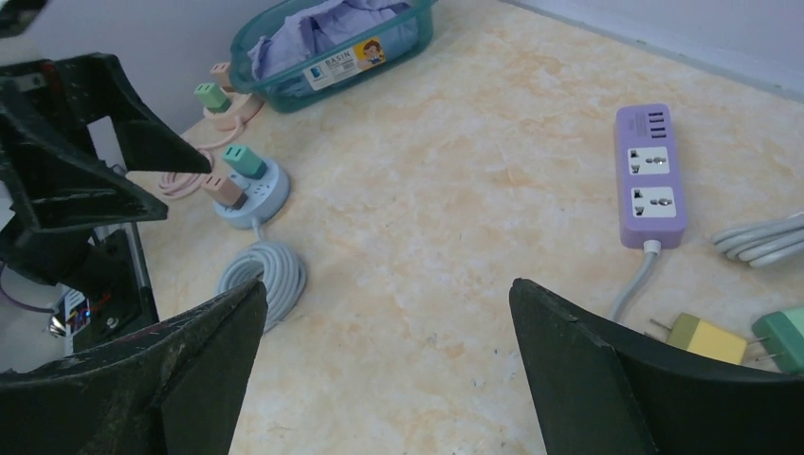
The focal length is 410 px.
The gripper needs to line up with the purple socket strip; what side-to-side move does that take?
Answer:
24.0 centimeters to the right, approximately.
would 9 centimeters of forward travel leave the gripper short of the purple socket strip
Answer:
Yes.
